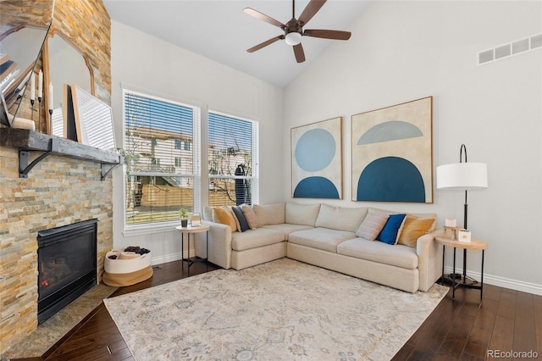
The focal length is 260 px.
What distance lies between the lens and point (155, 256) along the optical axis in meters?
3.92

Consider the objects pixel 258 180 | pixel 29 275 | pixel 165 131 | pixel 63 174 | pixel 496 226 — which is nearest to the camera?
pixel 29 275

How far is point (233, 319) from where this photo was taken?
92.7 inches

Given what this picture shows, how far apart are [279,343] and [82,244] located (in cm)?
242

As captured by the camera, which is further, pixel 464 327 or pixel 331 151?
pixel 331 151

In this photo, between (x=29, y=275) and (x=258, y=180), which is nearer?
(x=29, y=275)

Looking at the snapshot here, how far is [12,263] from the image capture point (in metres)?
2.01

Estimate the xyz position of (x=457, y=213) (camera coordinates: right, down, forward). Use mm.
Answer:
(2427, 424, 3414)

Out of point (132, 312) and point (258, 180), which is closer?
point (132, 312)

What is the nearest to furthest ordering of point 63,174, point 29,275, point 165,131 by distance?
1. point 29,275
2. point 63,174
3. point 165,131

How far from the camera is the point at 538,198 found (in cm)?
288

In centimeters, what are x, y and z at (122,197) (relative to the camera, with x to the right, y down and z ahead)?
(-205, 24, 363)

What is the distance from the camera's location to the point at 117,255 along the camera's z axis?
3.28 meters

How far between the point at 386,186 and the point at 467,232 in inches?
51.3

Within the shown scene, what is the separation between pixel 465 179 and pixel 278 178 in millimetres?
3470

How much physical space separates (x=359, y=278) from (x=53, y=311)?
3.25m

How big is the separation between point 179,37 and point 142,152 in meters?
1.84

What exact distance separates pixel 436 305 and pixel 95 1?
504cm

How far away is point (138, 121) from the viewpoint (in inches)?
151

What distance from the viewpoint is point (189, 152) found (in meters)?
4.34

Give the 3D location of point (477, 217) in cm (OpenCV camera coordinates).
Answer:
(257, 46, 327)

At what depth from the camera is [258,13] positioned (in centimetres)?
274

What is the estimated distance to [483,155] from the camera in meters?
3.22
